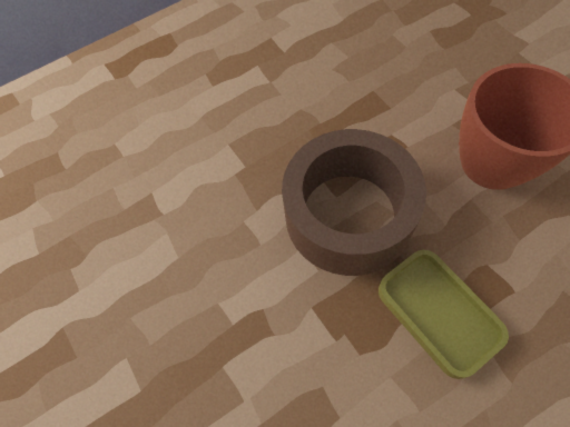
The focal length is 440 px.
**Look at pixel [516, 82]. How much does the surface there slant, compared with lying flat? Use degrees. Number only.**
85

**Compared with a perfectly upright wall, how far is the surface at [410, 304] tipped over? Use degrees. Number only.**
90

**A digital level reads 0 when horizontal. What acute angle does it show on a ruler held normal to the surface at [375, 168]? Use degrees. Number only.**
0

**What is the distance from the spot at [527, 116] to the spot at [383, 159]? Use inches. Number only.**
5

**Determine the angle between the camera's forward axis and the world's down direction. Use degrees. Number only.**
26

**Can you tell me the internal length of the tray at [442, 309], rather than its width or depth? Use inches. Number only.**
3

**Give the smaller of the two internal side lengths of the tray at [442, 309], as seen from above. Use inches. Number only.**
2

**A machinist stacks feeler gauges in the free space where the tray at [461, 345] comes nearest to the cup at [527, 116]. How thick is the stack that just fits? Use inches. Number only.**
3

